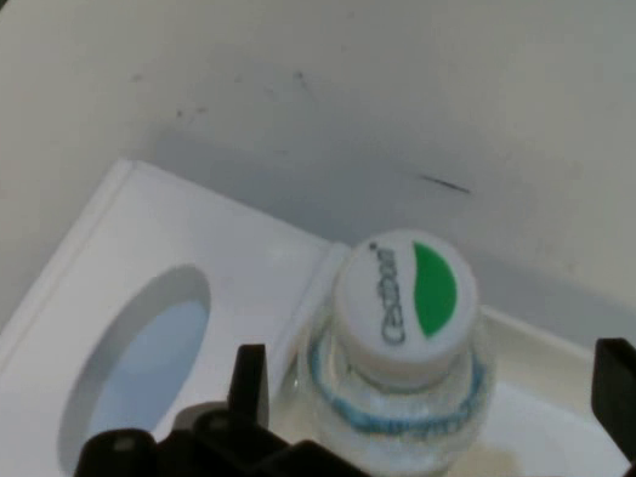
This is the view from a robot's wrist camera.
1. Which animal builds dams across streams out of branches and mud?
The beaver
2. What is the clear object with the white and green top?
Bottle
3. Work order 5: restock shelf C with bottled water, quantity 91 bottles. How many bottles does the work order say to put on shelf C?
The work order calls for 91 bottles.
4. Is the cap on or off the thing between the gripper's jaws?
On
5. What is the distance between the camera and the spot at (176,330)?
Roughly 0.359 meters.
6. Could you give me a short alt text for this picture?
A robot gripper reaches around a clear bottle with a white and green cap, beside a white panel with an oval opening.
